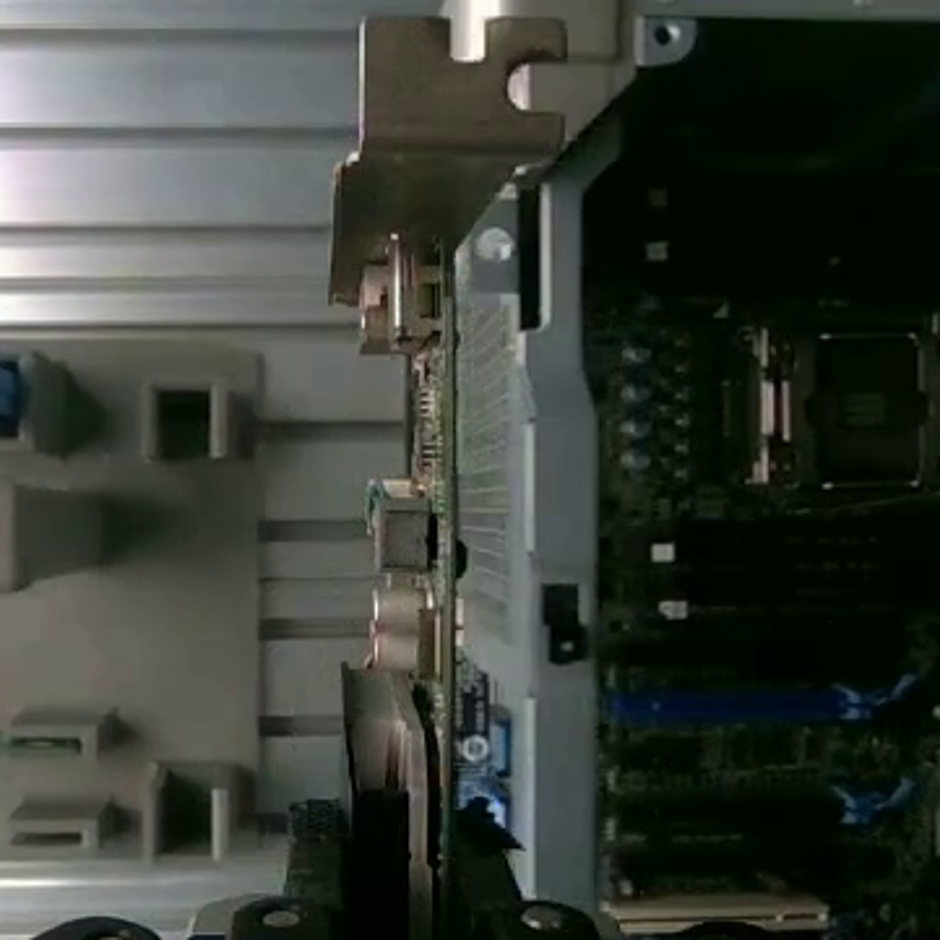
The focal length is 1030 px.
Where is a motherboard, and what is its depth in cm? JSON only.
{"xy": [889, 397], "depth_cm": 40.0}
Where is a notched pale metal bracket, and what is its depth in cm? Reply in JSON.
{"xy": [443, 136], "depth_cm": 11.2}
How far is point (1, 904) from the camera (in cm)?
41.2
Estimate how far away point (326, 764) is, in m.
0.415
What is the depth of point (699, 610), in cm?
39.0
